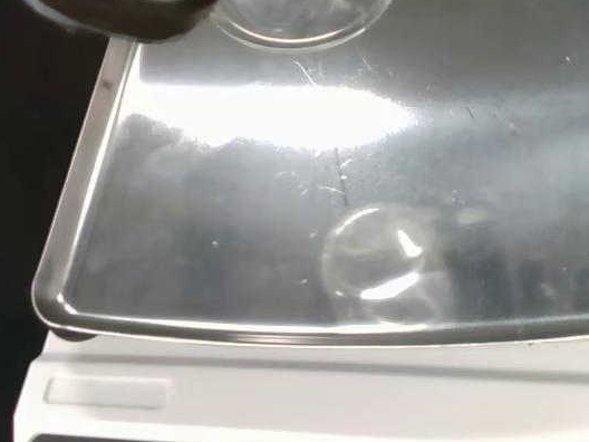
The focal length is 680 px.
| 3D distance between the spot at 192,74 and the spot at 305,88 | 1.7 inches. |
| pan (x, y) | 397,164 |
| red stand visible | NO. |
